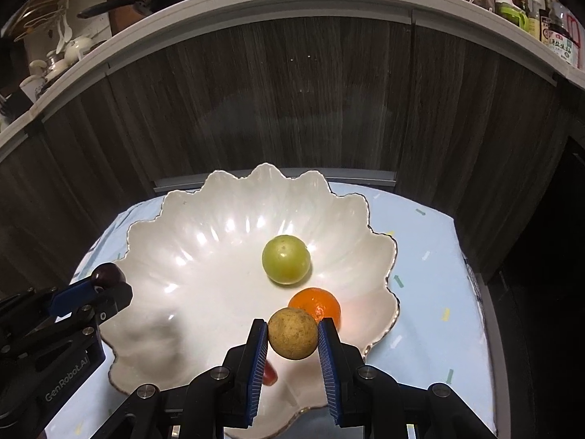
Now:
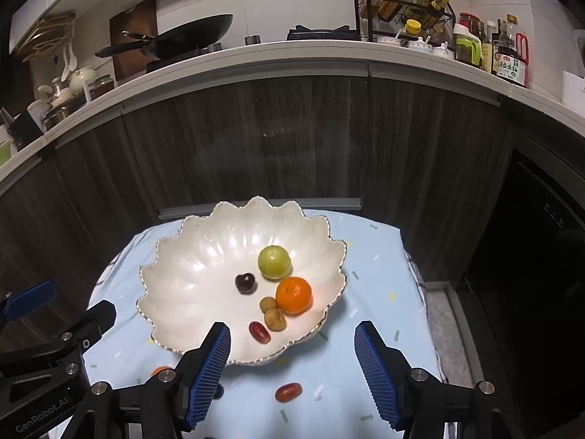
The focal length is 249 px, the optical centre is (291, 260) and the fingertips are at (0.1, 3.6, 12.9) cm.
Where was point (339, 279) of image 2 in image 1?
[386, 299]
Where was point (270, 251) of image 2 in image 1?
[281, 245]
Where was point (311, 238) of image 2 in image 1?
[340, 226]
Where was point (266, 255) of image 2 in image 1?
[275, 251]
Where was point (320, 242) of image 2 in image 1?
[353, 232]
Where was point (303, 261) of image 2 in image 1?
[327, 257]
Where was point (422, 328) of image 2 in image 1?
[481, 365]
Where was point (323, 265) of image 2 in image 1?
[357, 269]
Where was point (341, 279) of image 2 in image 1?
[389, 301]
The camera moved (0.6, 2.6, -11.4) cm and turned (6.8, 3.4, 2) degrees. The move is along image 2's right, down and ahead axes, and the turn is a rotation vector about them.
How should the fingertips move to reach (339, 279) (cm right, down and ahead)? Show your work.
In image 1: (386, 299)
Lens distortion: small
Corrected for the turn = (386, 299) rotated by (-6.8, -3.4, -2) degrees = (373, 326)
Parallax in y = 326 - 279 = 47 px
Pixels from centre = 326 - 260 = 66 px
Depth = (focal length · move down - pixels from centre · move ahead) / parallax = (249 · 2.6 - 66 · (-11.4)) / 47 = (647.4 - (-752.4)) / 47 = 1399.8 / 47 = 29.8 cm
Right of the camera = (x - centre x) · depth / focal length = (339 - 291) · 29.8 / 249 = 5.7 cm
Down from the camera = (y - centre y) · depth / focal length = (279 - 260) · 29.8 / 249 = 2.3 cm
From the fingertips = (right, down, depth) - fingertips = (5.7, 2.3, 29.8) - (0.1, 3.6, 12.9) = (5.6, -1.3, 16.9) cm
Would closing now pinch that exact spot? no
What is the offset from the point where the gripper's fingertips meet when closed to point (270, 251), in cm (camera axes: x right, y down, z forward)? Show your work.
In image 1: (281, 245)
Lens distortion: small
Corrected for the turn = (281, 245) rotated by (-6.8, -3.4, -2) degrees = (266, 275)
Parallax in y = 275 - 251 = 24 px
Pixels from centre = 275 - 260 = 15 px
Depth = (focal length · move down - pixels from centre · move ahead) / parallax = (249 · 2.6 - 15 · (-11.4)) / 24 = (647.4 - (-171)) / 24 = 818.4 / 24 = 34.1 cm
Right of the camera = (x - centre x) · depth / focal length = (270 - 291) · 34.1 / 249 = -2.9 cm
Down from the camera = (y - centre y) · depth / focal length = (251 - 260) · 34.1 / 249 = -1.2 cm
From the fingertips = (right, down, depth) - fingertips = (-2.9, -1.2, 34.1) - (0.1, 3.6, 12.9) = (-3.0, -4.8, 21.2) cm
Would closing now pinch that exact spot? no
